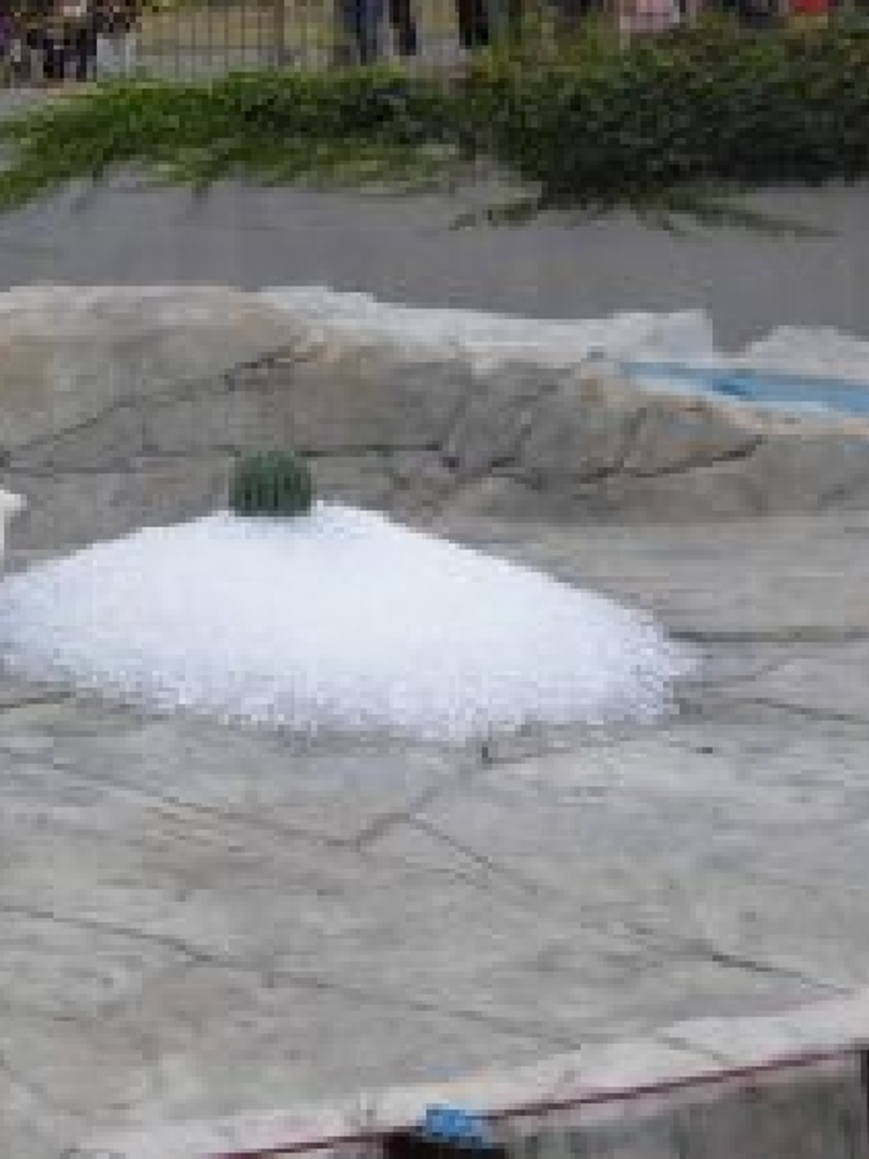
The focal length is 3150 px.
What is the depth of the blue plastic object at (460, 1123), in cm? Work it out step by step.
Opposite edges: (419, 1122), (493, 1136)
Physical span ≈ 10.8 cm
Span in pixels = √((493 - 419)² + (1136 - 1122)²) = 75 px
Distance = focal length · physical span / span in pixels = 3150 · 10.8 / 75 = 453.6 cm
